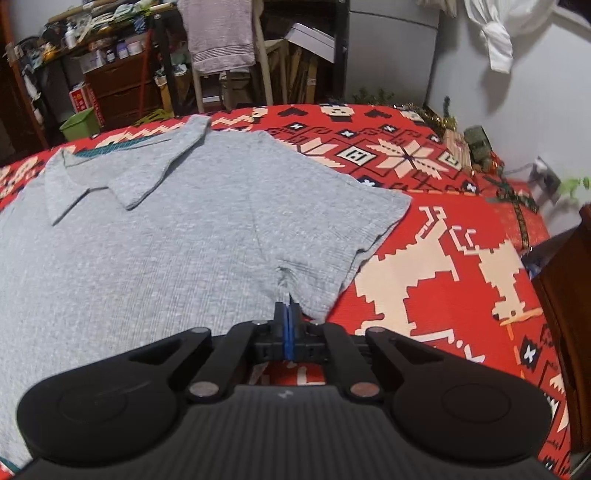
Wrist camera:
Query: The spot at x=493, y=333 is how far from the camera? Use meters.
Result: The spot at x=493, y=333 sits about 0.148m away.
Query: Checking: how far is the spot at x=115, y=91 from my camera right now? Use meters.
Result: Depth: 1.309m.
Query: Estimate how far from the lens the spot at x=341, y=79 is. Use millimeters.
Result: That's 1279mm.
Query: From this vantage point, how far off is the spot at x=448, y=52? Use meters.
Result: About 1.025m.
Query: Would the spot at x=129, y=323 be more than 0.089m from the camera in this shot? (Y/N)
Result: Y
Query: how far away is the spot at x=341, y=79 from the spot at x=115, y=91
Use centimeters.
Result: It comes to 139.4cm.
